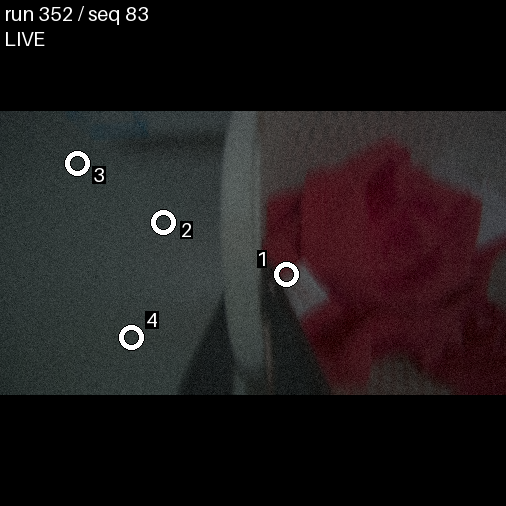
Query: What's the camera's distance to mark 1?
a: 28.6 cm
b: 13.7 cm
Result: b
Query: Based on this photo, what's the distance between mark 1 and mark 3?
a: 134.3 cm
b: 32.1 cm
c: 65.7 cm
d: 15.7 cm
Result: b
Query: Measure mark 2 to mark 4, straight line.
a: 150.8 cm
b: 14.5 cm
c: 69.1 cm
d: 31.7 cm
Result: b
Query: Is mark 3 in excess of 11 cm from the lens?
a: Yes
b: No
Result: a
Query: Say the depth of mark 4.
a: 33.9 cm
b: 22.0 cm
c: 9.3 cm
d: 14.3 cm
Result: b
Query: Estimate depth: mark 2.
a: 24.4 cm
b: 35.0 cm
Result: a
